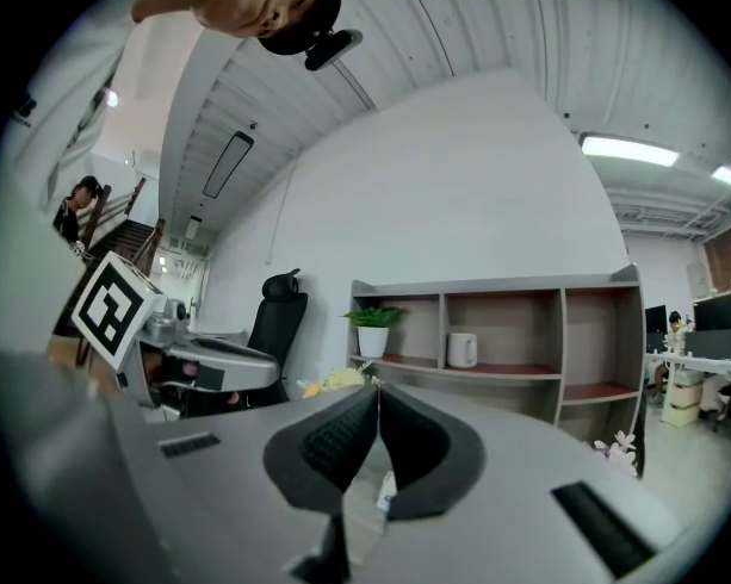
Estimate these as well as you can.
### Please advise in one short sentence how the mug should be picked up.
Grasp the mug securely by its handle or around its body, and keep it upright.

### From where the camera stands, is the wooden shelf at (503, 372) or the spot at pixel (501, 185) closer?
the wooden shelf at (503, 372)

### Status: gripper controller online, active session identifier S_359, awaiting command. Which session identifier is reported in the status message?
S_359

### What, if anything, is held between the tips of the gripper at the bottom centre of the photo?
Nothing; the tips appear closed together.

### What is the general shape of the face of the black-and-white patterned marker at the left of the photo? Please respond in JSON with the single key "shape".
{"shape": "square"}

